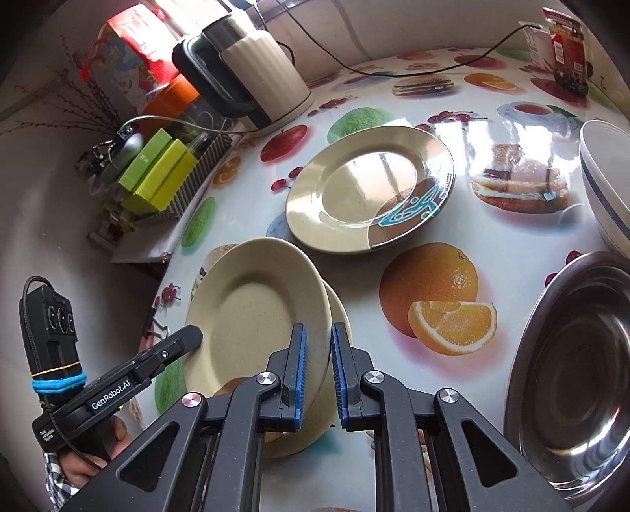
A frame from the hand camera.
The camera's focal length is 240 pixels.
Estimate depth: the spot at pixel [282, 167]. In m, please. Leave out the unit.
0.292

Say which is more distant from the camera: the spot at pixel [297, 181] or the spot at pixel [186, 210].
spot at pixel [186, 210]

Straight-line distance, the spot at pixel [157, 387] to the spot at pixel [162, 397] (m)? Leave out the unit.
0.019

